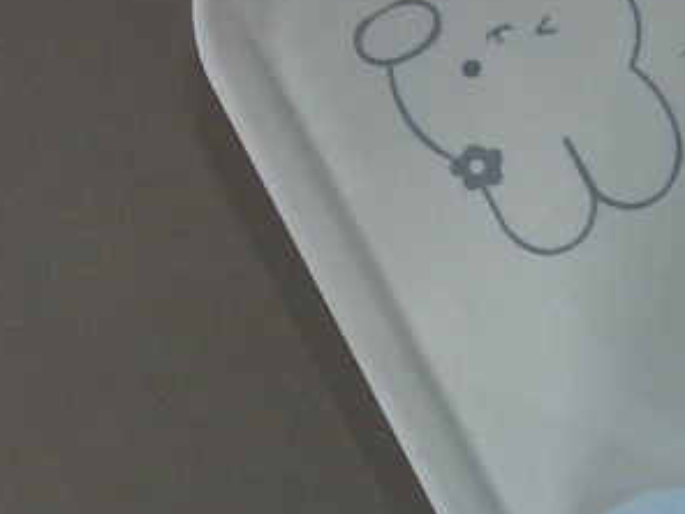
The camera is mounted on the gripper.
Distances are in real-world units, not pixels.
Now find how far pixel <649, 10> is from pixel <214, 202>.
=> about 100 millimeters
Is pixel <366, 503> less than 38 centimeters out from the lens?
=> yes
